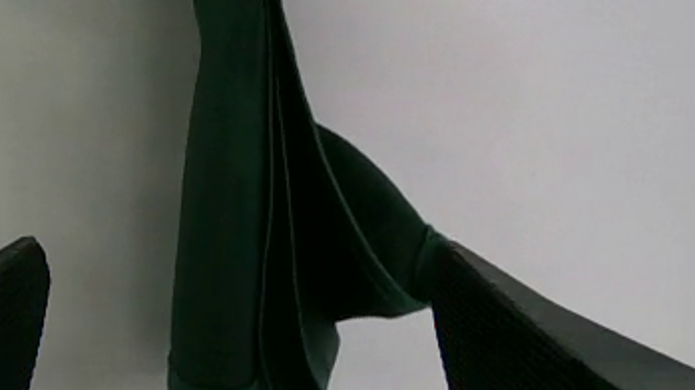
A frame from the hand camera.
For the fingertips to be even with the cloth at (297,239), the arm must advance 2.2 cm.
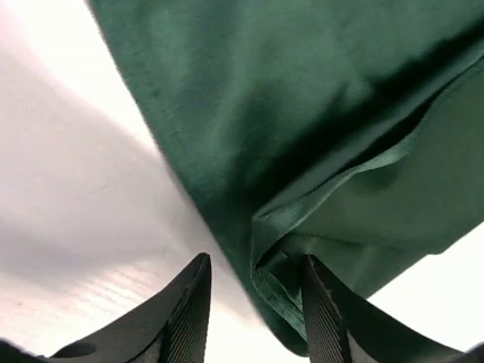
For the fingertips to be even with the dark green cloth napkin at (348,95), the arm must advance 6.1 cm.
